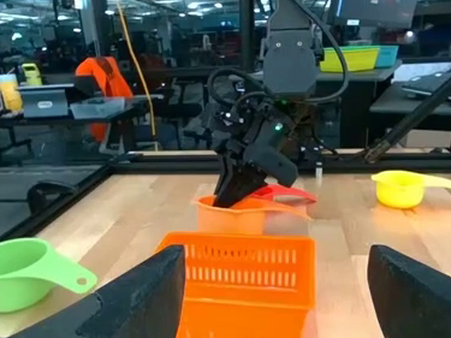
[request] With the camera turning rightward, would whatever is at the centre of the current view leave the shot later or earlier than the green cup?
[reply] later
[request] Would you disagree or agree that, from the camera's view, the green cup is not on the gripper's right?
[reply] agree
